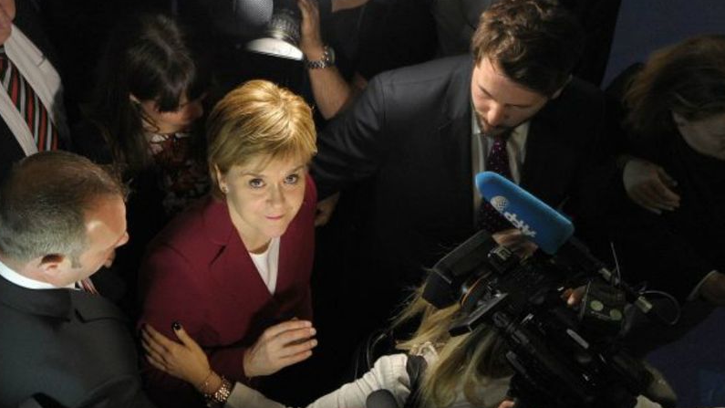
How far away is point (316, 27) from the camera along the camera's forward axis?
265cm

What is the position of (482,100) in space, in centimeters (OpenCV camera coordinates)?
(33, -29, 235)

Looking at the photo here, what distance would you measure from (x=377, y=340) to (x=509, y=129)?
718mm

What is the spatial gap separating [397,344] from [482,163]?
24.3 inches

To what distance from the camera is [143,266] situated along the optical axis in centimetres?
219

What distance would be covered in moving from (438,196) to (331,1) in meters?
0.69

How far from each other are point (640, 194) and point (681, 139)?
20 cm

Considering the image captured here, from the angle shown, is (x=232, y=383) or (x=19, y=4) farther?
(x=19, y=4)

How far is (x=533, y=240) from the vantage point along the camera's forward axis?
74.3 inches

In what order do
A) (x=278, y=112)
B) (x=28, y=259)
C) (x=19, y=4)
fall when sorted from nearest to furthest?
(x=28, y=259) → (x=278, y=112) → (x=19, y=4)

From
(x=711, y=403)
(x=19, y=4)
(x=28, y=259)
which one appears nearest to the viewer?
(x=28, y=259)

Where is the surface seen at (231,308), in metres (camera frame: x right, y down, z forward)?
(-0.36, 0.29, 2.27)

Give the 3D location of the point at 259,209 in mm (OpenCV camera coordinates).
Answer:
(-272, 15, 2190)

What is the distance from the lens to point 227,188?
2207 millimetres

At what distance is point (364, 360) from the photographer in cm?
238

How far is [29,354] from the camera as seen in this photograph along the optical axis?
185 cm

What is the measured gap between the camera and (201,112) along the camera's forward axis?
8.11 feet

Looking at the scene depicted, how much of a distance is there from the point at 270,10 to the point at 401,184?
25.5 inches

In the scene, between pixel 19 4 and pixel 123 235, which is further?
pixel 19 4

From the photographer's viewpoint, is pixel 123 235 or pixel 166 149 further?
pixel 166 149

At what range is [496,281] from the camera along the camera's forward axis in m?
1.91

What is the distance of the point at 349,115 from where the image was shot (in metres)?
2.51

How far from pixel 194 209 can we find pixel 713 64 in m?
1.49
